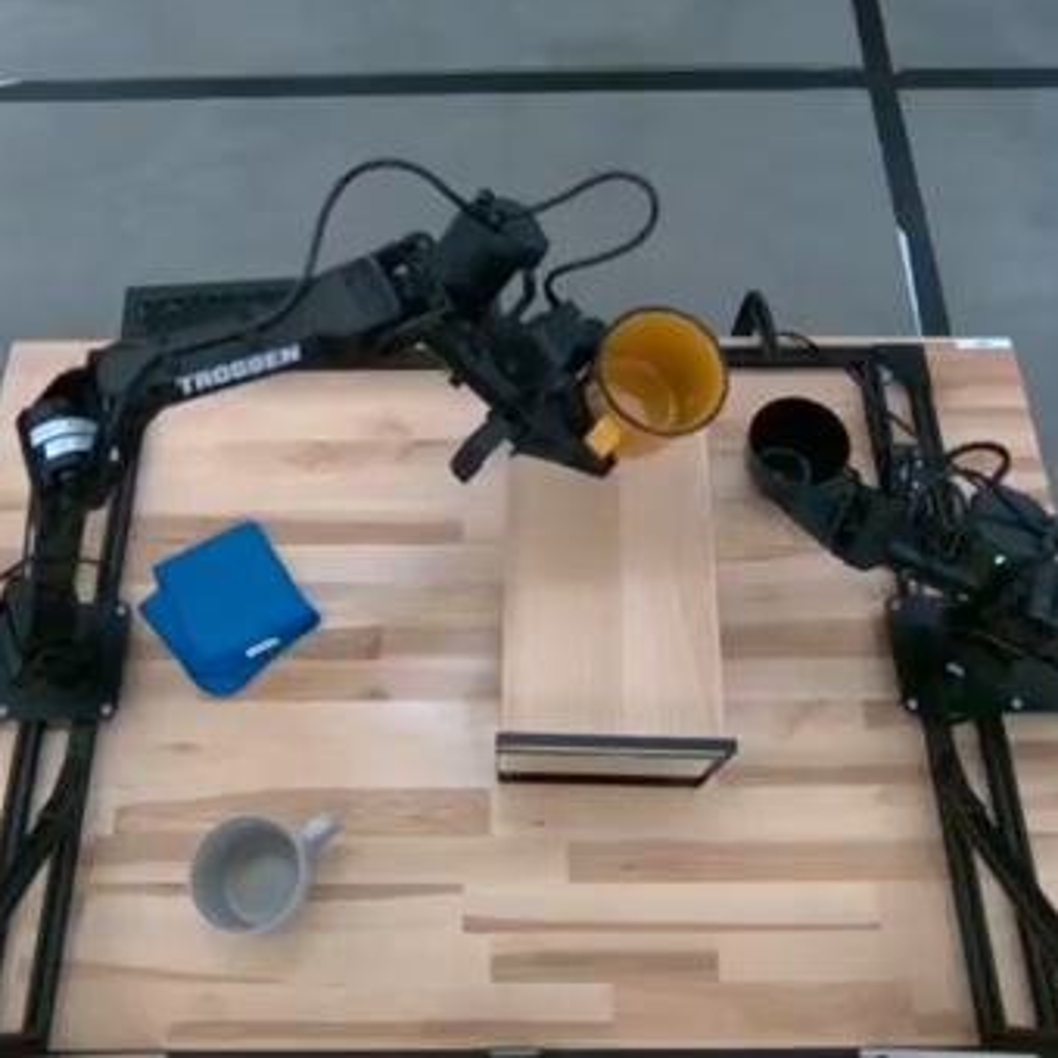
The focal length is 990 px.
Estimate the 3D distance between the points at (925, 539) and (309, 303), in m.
0.55
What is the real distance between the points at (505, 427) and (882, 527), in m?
0.32
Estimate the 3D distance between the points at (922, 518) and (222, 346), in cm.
59.7
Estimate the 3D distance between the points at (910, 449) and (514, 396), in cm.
34.6
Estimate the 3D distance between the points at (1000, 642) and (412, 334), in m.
0.60
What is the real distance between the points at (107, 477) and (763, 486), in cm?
55.0
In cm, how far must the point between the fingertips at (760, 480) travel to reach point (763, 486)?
1.0
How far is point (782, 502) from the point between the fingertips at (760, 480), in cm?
2.9
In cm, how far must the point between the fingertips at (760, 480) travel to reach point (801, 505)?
4.3
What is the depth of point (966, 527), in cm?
80.8
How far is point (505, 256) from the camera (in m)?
0.73
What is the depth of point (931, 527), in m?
0.86
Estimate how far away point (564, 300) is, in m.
0.76
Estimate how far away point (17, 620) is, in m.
0.91
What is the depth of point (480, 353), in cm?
76.7
